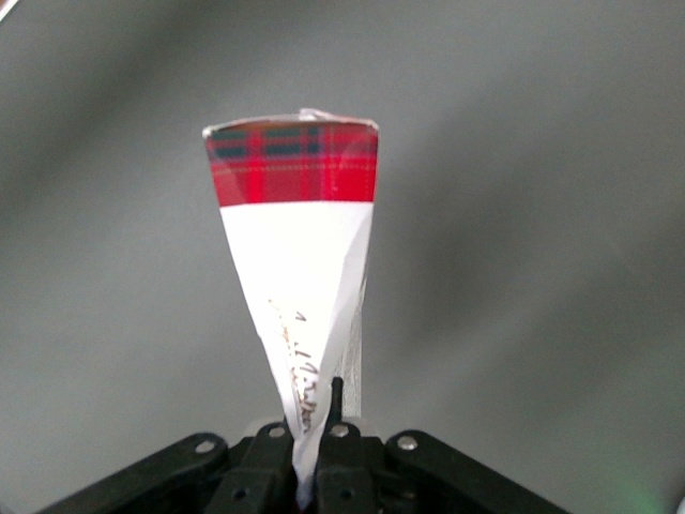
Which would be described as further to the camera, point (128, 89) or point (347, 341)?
point (128, 89)

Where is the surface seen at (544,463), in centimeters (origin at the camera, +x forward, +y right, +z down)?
(53.6, 25.8, 26.1)

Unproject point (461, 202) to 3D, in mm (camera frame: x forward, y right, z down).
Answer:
(459, 129, -66)

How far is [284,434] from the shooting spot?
115 mm

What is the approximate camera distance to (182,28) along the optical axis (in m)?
0.42

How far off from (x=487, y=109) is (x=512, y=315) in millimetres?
235

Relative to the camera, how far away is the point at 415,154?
0.45 m

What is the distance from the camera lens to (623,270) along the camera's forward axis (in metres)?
0.48

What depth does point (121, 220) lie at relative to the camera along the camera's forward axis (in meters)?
0.46

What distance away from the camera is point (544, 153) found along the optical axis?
17.63 inches

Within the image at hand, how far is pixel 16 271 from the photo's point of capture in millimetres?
472

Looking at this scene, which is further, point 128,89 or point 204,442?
point 128,89

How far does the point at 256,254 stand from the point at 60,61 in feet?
1.46

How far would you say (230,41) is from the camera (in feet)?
1.38

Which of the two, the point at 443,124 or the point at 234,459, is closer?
the point at 234,459

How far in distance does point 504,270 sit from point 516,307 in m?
0.05

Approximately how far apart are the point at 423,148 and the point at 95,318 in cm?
42.4

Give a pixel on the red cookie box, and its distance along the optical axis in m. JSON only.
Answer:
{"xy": [301, 269], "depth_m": 0.128}
